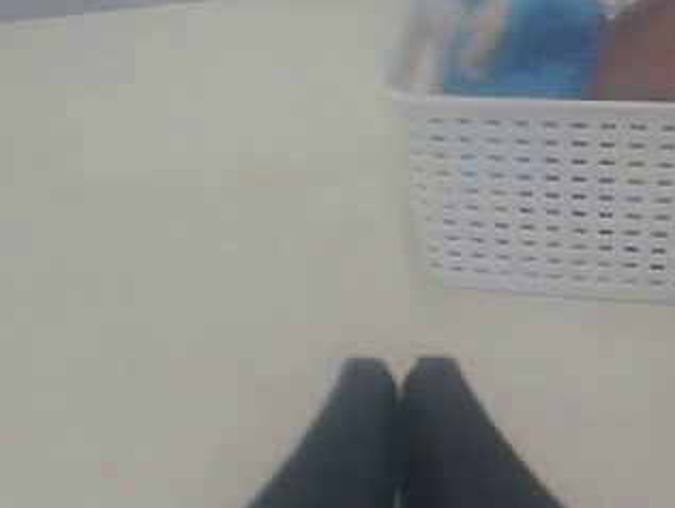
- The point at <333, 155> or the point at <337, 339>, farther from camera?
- the point at <333, 155>
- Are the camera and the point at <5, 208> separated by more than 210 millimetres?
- yes
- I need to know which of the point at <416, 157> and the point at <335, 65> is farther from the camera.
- the point at <335, 65>
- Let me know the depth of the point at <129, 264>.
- 453 millimetres
